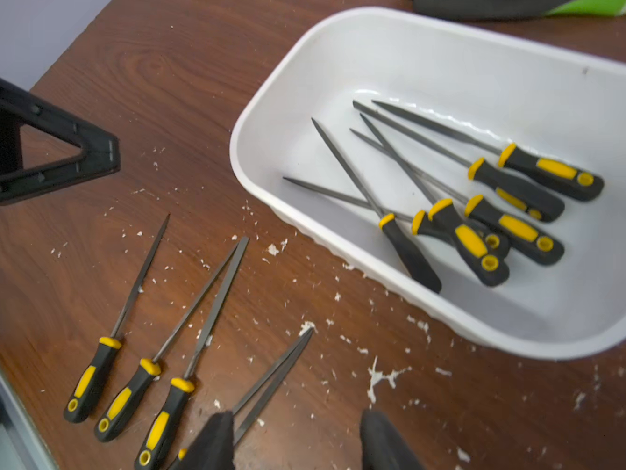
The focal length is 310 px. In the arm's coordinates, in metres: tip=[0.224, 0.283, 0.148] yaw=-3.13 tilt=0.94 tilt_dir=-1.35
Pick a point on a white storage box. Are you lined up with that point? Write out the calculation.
White storage box: at (592, 111)
Spot straight below the gripper: (336, 421)
Offset right in the picture: about 0.168 m
Offset up in the picture: about 0.157 m
Picture right, in the arm's axes = (cos(yaw), sin(yaw)) = (cos(-3.13), sin(-3.13)) = (-1.000, -0.012)
Picture up, in the arm's axes = (-sin(yaw), cos(yaw)) = (0.012, -1.000)
Move = offset right * picture right + offset up * picture up = 0.168 * (-1.000, -0.012) + 0.157 * (0.012, -1.000) = (-0.166, -0.159) m
Goal = tip + move = (0.224, 0.283) + (-0.166, -0.159) = (0.058, 0.124) m
Distance to move = sqrt((-0.166)^2 + (-0.159)^2) = 0.230 m
Lined up (within 0.02 m)? 0.230 >= 0.02, so no
